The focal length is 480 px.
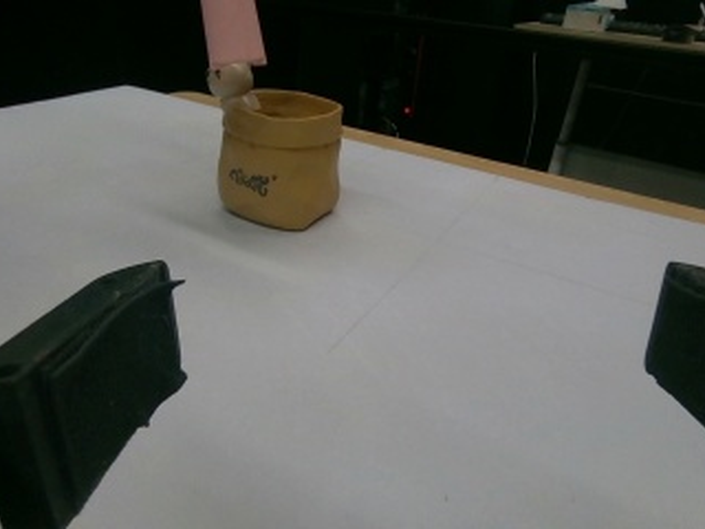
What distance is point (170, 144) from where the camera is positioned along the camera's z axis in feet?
1.517

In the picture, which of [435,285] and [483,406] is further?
[435,285]

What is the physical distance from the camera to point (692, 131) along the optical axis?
1.396 meters

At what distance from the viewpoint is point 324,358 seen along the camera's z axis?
0.731 feet

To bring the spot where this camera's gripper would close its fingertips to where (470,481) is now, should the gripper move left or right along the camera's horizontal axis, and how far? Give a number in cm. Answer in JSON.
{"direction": "right", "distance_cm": 2.9}

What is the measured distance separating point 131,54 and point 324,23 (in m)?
0.585

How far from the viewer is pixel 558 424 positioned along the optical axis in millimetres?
194

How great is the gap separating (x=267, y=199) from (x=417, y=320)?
0.428ft

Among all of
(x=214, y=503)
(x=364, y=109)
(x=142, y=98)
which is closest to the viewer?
(x=214, y=503)

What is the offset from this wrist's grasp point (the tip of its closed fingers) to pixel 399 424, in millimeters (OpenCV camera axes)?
(6, 58, 79)

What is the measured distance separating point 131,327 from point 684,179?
1768mm

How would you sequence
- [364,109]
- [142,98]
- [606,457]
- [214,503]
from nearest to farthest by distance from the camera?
1. [214,503]
2. [606,457]
3. [142,98]
4. [364,109]

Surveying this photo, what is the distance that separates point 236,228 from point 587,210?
0.273 metres

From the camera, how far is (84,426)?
64 mm

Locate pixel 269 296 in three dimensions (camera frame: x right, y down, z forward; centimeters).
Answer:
(-4.4, 1.7, 26.1)

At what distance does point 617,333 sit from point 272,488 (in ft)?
0.623

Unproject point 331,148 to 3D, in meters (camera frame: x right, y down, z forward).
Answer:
(-0.013, -0.076, 0.316)

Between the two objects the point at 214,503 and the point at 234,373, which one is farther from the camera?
the point at 234,373

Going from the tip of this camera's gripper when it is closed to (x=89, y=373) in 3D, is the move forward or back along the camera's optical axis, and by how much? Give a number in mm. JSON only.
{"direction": "back", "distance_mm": 48}

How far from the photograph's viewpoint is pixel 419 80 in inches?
78.26

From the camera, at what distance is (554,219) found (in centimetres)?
36.1

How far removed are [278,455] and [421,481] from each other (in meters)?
0.053

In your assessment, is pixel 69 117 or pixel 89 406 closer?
pixel 89 406

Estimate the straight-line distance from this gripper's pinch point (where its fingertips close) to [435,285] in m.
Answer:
0.169

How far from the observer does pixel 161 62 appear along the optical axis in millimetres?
1272

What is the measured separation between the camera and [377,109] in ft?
6.464

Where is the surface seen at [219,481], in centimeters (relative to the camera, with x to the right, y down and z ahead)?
(-4.6, 7.5, 16.8)
